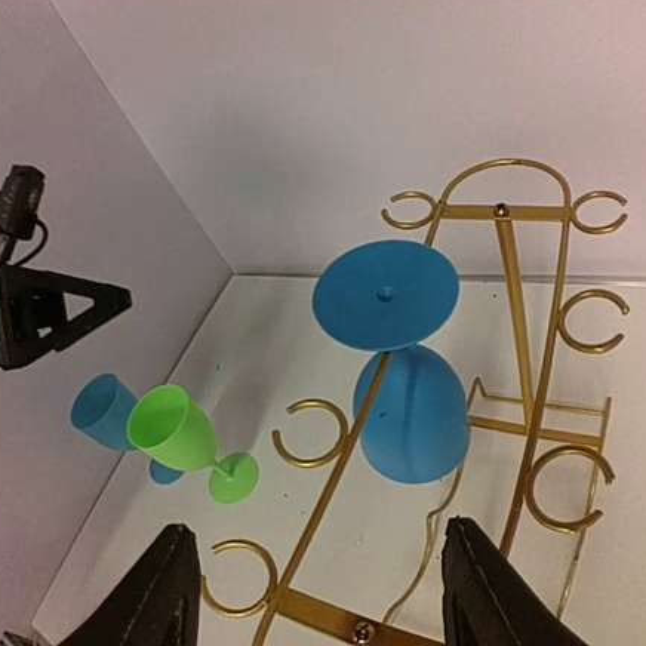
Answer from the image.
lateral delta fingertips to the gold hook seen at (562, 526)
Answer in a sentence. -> My estimate is 9.2 inches to the right.
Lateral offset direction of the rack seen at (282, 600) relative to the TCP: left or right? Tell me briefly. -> The rack seen at (282, 600)? left.
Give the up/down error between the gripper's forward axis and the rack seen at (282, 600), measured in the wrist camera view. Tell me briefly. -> Roughly 3.9 inches down.
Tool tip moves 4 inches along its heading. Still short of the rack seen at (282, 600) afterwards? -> no
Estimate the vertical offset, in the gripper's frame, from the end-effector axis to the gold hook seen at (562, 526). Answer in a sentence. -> You'd move 11.8 inches down.
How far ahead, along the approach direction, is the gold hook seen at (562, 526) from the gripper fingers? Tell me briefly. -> 8.3 inches or so.
